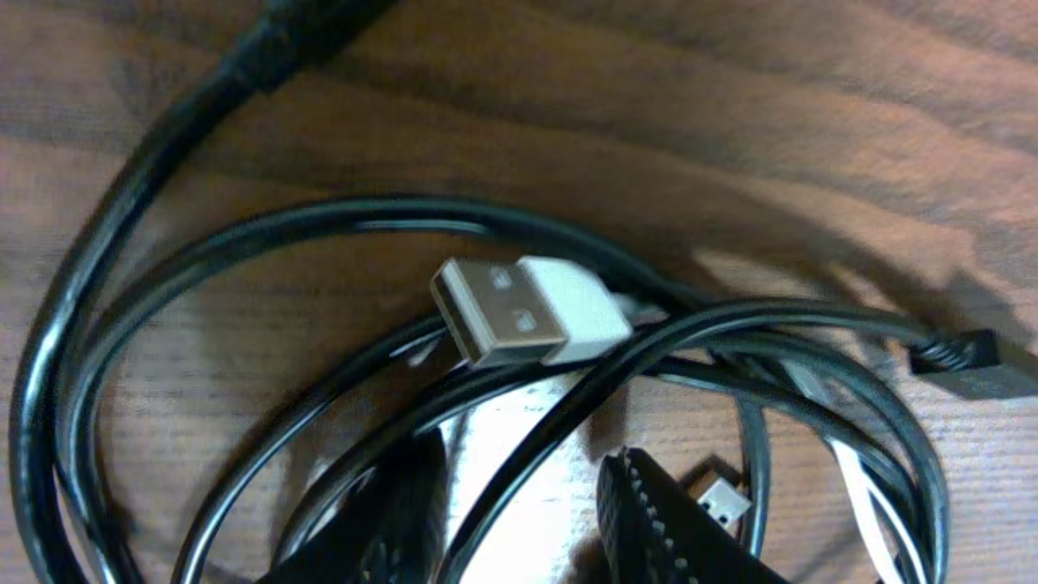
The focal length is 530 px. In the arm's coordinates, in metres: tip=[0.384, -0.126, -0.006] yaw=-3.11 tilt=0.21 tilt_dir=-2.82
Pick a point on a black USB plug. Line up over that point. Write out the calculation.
Black USB plug: at (978, 365)
Where the gripper would land: (517, 479)
Error right in the picture ≈ 0.087 m
Error up in the picture ≈ 0.018 m
Picture right, in the arm's axes = (cos(yaw), sin(yaw)) = (cos(-3.11), sin(-3.11)) = (-1.000, -0.032)
Picture up, in the arm's axes = (-sin(yaw), cos(yaw)) = (0.032, -1.000)
Move = error right · picture right + error up · picture up = 0.087 · (-1.000, -0.032) + 0.018 · (0.032, -1.000) = (-0.086, -0.021) m
New position = tip + move = (0.384, -0.126) + (-0.086, -0.021) = (0.298, -0.147) m
Length of the move = √((-0.086)² + (-0.021)²) = 0.089 m
Already lined up (within 0.02 m)? 0.089 ≥ 0.02, so no
